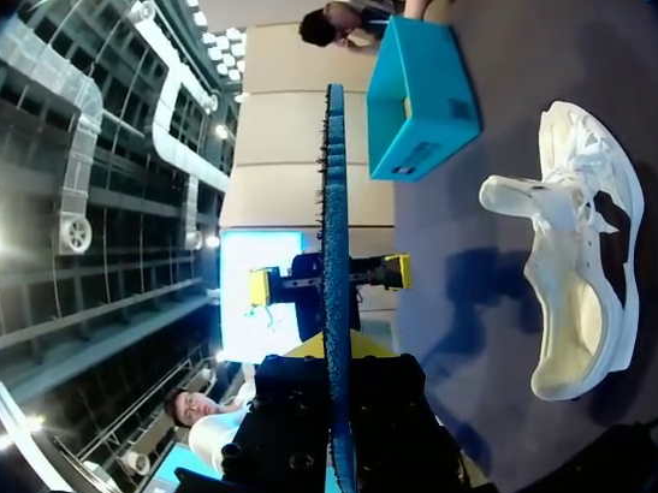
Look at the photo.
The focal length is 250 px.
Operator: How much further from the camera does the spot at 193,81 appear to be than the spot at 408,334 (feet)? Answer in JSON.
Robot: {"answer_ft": 11.5}
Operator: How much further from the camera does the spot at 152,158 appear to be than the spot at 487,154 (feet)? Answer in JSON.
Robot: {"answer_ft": 12.6}
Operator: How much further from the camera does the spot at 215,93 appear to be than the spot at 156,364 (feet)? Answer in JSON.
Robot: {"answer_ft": 2.8}
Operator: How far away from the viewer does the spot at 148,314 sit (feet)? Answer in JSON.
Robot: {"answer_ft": 14.8}
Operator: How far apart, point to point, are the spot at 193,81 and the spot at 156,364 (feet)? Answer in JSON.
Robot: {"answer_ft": 21.3}
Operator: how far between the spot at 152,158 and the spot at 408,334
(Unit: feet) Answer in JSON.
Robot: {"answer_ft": 18.7}
